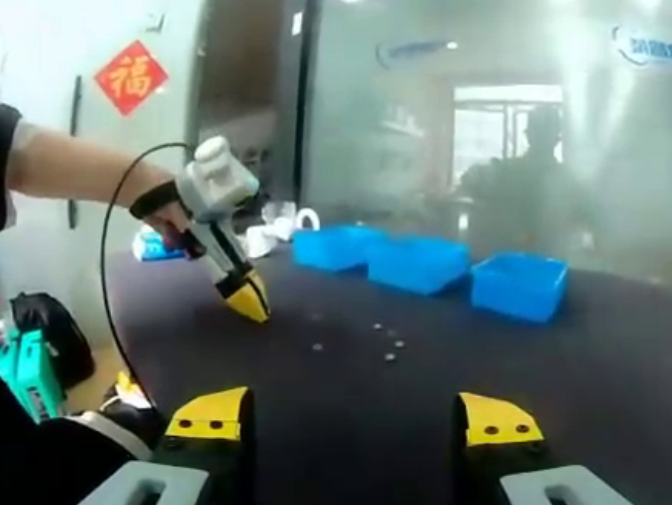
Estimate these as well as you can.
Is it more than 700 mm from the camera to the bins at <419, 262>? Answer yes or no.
No.

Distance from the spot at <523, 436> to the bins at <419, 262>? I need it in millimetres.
383 mm.

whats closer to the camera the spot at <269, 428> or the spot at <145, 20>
The spot at <269, 428>.

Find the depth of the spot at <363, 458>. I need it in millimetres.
164 mm.

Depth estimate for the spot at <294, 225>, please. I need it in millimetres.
803 mm.

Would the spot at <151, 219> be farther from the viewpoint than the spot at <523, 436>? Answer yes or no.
Yes.

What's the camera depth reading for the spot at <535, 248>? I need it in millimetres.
635 mm.

